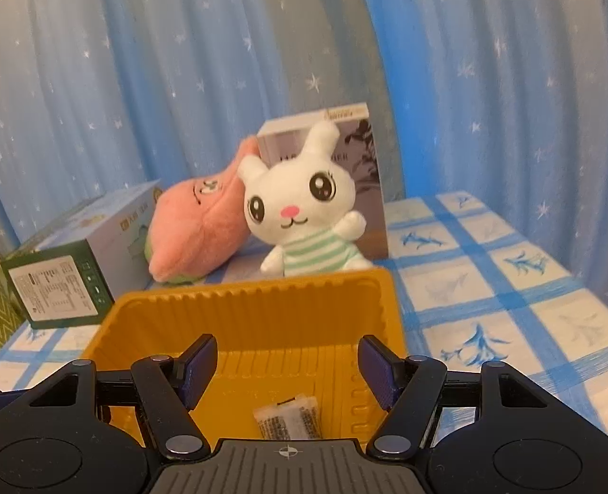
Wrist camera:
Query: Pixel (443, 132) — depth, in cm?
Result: Close to 58.1 centimetres.
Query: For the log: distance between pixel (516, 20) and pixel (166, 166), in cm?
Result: It comes to 75.8 centimetres.
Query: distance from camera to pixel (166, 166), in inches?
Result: 29.2 inches from the camera.
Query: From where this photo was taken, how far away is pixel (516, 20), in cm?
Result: I'd estimate 41.9 centimetres.
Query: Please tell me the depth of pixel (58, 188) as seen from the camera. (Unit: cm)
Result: Its depth is about 85.3 centimetres.
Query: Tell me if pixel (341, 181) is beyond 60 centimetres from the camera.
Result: No
